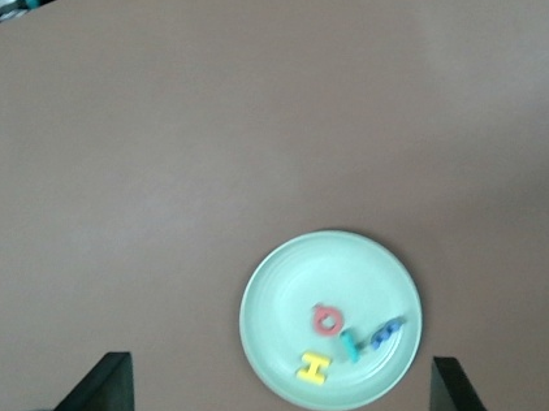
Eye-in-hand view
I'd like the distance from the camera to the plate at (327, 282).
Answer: ~580 millimetres
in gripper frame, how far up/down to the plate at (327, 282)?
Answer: 79 millimetres down
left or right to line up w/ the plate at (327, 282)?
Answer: right
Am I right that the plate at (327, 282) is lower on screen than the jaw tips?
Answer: no
